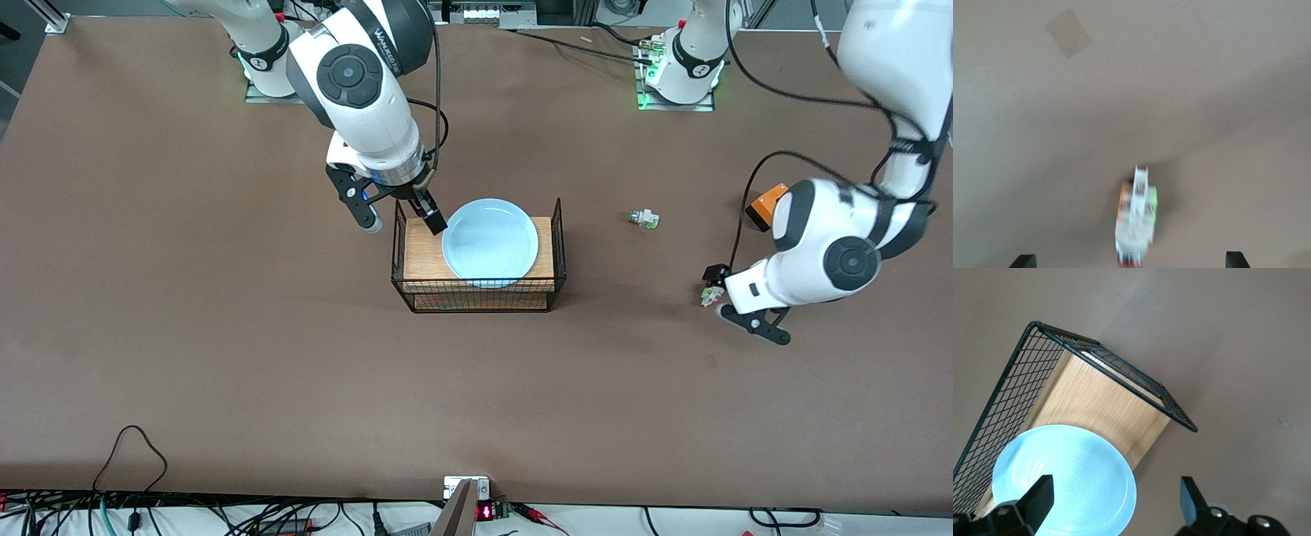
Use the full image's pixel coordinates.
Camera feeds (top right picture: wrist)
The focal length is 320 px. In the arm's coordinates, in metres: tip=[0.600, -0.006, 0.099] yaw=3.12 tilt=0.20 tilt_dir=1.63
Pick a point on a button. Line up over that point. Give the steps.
Button: at (1134, 223)
Where the gripper would land: (1138, 182)
Error right in the picture: about -0.004 m
Error up in the picture: about -0.031 m
Picture right, in the arm's axes = (cos(yaw), sin(yaw)) = (cos(3.12), sin(3.12)) = (-1.000, 0.022)
Picture up, in the arm's axes = (-sin(yaw), cos(yaw)) = (-0.022, -1.000)
Move = error right * picture right + error up * picture up = -0.004 * (-1.000, 0.022) + (-0.031) * (-0.022, -1.000) = (0.005, 0.031) m
New position = tip + move = (0.600, -0.006) + (0.005, 0.031) = (0.605, 0.025) m
Length of the move = sqrt(0.005^2 + 0.031^2) = 0.031 m
Lined up before the move (within 0.02 m)? 0.031 >= 0.02, so no
